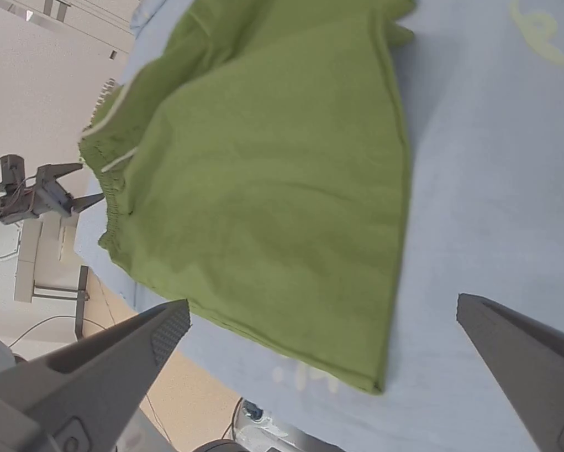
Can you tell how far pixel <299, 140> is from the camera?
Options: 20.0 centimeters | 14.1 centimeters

20.0 centimeters

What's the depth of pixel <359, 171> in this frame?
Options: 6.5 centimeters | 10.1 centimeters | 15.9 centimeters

15.9 centimeters

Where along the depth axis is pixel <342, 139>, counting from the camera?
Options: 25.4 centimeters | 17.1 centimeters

17.1 centimeters

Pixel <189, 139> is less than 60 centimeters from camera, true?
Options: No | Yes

Yes

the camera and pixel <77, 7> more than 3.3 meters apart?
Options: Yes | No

No

